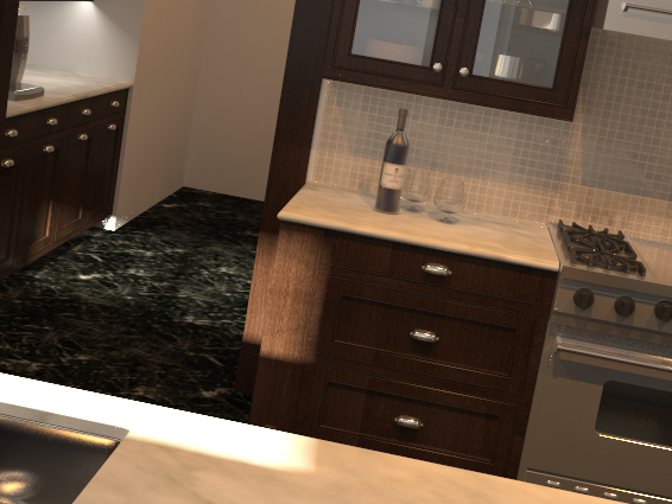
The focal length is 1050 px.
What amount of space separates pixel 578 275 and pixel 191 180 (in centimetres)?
487

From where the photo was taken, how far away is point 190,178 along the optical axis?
308 inches

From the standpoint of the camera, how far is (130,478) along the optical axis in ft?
5.30

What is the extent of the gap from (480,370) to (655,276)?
65 cm

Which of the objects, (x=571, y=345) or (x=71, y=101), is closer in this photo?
(x=571, y=345)

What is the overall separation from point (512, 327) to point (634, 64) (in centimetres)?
113

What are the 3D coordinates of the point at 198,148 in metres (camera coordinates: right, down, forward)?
(-1.02, -0.77, 7.76)

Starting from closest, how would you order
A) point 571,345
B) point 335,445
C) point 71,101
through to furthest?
point 335,445 → point 571,345 → point 71,101

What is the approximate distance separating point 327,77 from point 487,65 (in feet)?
1.86

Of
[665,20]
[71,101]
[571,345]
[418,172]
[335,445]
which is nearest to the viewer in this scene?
[335,445]

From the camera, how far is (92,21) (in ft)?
19.9

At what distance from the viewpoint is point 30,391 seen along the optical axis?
1.85 meters

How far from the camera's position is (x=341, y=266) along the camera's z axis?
11.6 feet

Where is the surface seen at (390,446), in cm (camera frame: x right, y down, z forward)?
(18, 66, 365)

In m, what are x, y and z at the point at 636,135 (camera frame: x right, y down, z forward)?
(1.13, -0.43, 3.89)

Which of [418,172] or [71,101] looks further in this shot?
[71,101]

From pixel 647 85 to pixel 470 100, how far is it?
28.3 inches

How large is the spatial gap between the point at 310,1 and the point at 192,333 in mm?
1723

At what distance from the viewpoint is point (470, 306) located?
3.50m

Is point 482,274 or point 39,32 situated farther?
point 39,32

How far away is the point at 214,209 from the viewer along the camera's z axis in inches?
287

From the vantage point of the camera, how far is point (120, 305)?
509 cm

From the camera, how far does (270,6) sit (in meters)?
7.44
